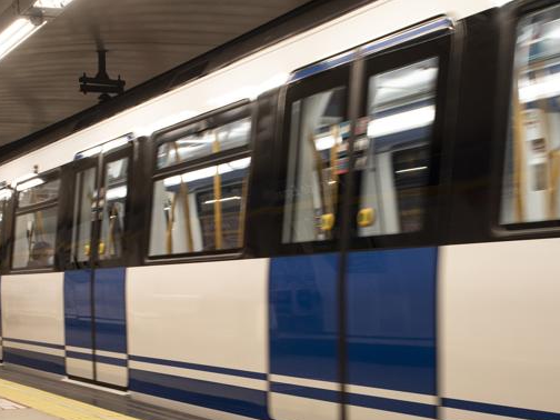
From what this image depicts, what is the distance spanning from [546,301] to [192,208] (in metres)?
3.50

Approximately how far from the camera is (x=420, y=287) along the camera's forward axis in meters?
4.67

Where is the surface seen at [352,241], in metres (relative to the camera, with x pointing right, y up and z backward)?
(0.39, -0.17, -5.23)

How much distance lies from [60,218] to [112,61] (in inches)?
183

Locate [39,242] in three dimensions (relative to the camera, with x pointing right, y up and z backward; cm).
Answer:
(-257, -35, -1012)

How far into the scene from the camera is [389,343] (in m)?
4.87

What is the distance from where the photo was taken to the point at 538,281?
13.2 feet

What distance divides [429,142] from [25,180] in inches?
275

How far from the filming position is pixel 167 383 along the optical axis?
7.29 metres

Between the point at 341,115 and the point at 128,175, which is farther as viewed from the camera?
the point at 128,175

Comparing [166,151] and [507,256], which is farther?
[166,151]

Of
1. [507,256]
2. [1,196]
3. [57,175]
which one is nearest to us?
[507,256]

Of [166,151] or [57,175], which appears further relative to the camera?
[57,175]

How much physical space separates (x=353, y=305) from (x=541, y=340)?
134cm

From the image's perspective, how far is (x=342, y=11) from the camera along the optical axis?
554cm

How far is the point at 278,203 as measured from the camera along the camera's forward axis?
19.4 feet

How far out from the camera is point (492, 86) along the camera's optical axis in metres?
4.42

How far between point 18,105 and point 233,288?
11326 millimetres

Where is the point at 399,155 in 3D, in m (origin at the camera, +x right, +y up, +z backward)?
(0.60, 0.28, -4.99)

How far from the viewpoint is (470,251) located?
4394 millimetres

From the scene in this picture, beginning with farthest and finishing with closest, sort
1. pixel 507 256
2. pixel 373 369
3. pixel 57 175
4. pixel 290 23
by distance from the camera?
pixel 57 175 → pixel 290 23 → pixel 373 369 → pixel 507 256

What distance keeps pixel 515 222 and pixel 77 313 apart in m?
5.72

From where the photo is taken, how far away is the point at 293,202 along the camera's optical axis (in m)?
5.79
